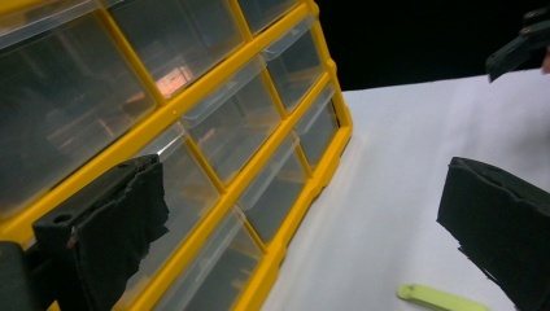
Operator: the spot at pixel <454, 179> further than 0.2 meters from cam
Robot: No.
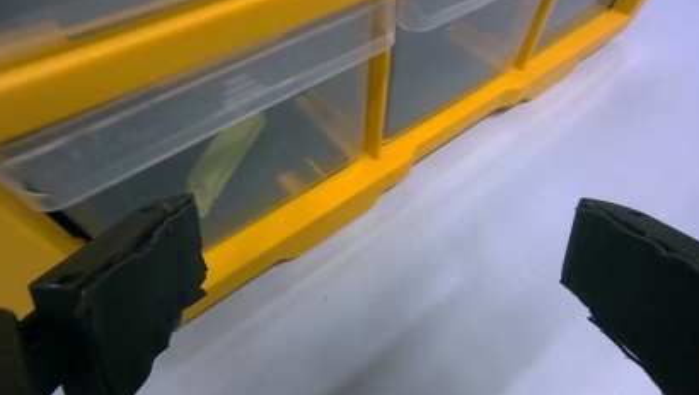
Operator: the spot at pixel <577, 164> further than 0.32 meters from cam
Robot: No.
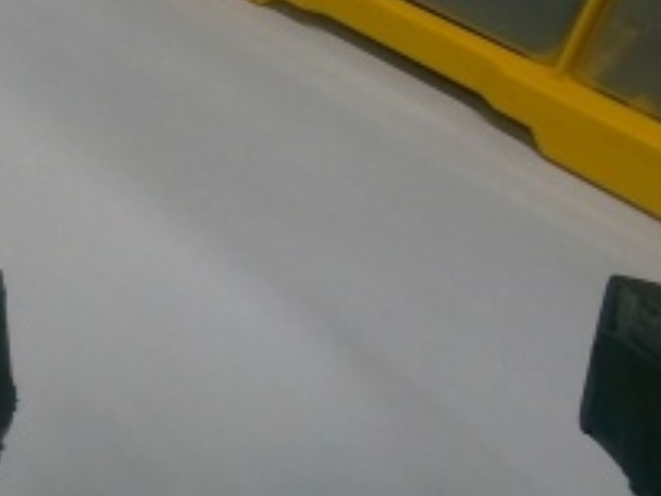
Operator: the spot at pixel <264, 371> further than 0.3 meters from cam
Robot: No.
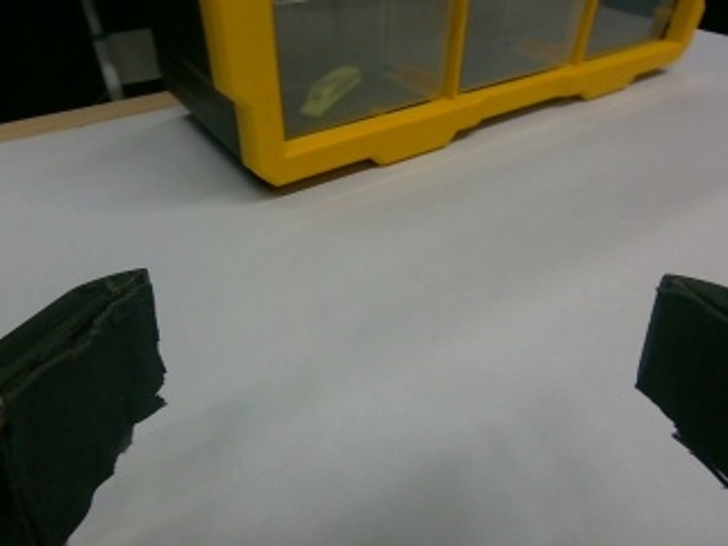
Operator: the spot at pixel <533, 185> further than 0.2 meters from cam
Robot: Yes.
